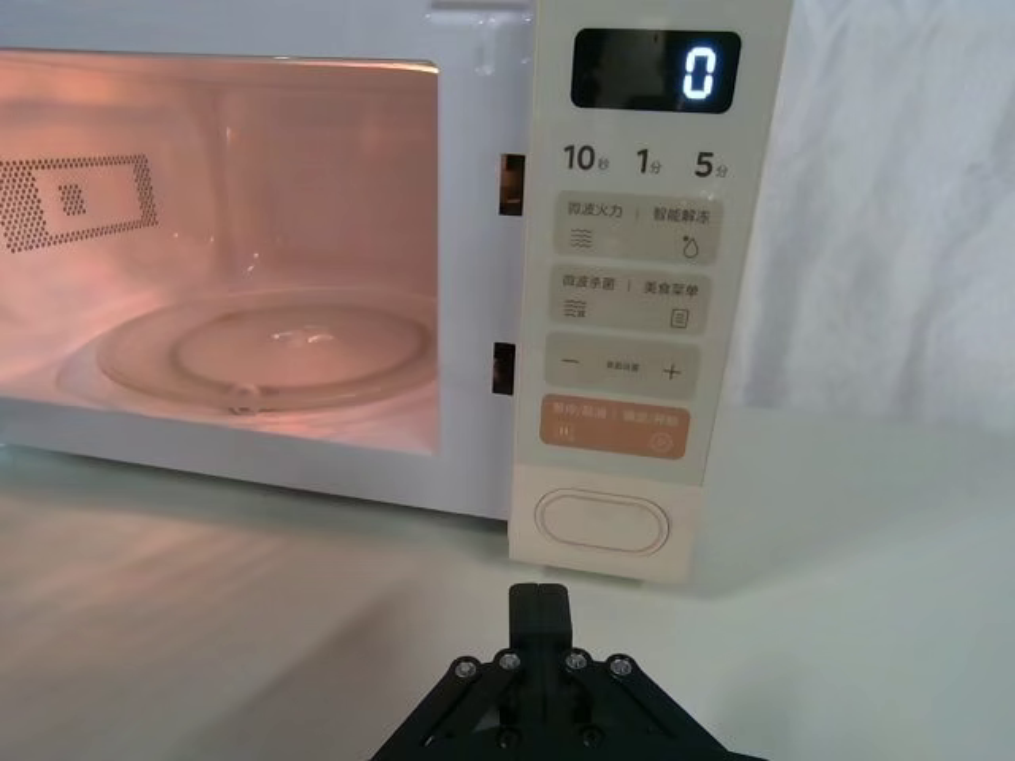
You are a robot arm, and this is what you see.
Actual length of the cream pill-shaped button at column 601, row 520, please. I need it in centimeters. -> I'd guess 5.8 centimeters.
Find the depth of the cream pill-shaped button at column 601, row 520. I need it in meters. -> I'd estimate 0.268 meters.
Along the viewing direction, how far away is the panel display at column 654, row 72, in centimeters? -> Looks like 20.0 centimeters.
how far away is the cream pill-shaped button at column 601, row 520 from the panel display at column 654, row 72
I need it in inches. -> Somewhere around 6.8 inches.
